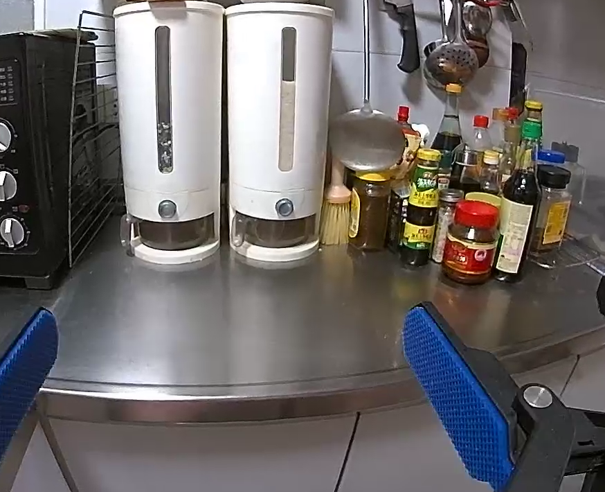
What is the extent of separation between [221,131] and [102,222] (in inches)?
12.37

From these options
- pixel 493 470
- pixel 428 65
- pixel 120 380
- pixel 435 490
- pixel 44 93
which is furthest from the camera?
pixel 428 65

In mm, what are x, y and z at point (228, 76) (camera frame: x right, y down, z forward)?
(-108, -256, 604)

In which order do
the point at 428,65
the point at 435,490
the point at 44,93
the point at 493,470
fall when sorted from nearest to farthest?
the point at 493,470
the point at 44,93
the point at 435,490
the point at 428,65

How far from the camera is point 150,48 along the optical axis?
502 mm

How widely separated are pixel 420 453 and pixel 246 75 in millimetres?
599

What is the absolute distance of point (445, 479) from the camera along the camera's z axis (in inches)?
23.81

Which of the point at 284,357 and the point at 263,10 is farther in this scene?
the point at 263,10

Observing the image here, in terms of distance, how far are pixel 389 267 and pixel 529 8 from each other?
2.697 feet

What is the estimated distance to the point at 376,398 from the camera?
1.424 feet

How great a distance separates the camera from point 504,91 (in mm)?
842

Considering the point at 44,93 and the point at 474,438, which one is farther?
the point at 44,93

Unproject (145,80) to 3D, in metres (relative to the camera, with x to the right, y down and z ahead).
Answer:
(-0.212, -0.225, 0.522)

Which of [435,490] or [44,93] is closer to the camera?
[44,93]

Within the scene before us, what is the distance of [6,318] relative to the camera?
0.446 m

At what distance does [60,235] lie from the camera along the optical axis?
21.30 inches

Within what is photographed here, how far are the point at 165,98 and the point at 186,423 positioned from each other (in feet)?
1.358

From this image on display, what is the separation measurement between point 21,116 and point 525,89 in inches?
40.84

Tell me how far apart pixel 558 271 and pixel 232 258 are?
0.583 metres

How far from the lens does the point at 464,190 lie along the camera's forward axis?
72.7cm

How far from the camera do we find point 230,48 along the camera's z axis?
57.8 centimetres

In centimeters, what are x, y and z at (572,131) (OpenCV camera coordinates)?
(55.5, -20.3, 71.5)

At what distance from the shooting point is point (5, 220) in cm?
46.3
